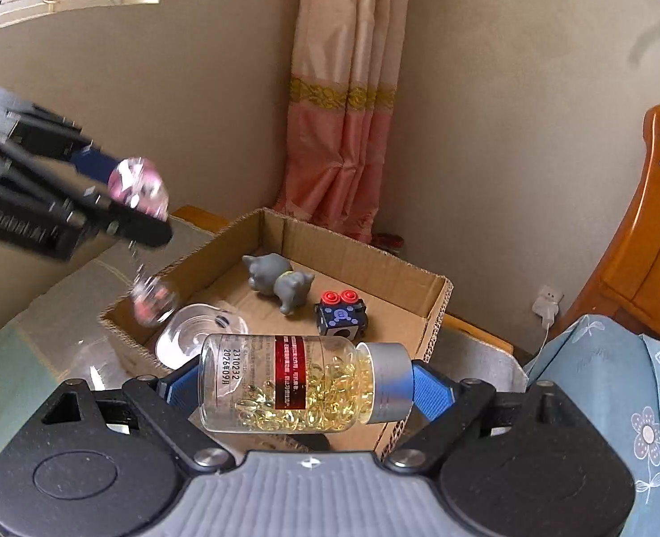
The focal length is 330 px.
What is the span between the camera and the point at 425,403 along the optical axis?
119mm

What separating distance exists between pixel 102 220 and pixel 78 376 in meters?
0.26

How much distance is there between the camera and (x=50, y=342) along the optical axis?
10.75 inches

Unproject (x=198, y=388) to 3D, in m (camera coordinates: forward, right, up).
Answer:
(0.112, -0.049, -0.044)

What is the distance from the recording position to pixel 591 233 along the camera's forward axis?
0.76 meters

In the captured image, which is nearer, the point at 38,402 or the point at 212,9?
the point at 38,402

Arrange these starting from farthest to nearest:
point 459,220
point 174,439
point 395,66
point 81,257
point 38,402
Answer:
point 459,220 → point 395,66 → point 81,257 → point 38,402 → point 174,439

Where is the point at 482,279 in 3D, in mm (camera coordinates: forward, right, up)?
(1024, 506, -32)

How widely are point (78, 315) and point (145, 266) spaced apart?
11.7 centimetres

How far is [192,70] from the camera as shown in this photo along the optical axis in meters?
0.47

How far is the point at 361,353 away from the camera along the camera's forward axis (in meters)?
0.14

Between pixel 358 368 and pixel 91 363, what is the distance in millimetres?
300

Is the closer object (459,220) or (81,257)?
(81,257)

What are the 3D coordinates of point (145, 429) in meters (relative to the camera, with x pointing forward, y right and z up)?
(0.065, -0.044, -0.039)

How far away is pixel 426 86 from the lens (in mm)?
819

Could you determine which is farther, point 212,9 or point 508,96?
point 508,96

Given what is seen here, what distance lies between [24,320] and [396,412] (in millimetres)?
437

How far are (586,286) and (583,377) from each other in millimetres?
309

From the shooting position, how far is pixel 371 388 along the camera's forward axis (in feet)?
0.41

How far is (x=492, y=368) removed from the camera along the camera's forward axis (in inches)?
13.96

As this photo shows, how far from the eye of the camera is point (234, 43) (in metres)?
0.51

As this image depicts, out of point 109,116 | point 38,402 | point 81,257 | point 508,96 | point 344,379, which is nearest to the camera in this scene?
point 344,379

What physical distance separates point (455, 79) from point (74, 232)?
0.96m
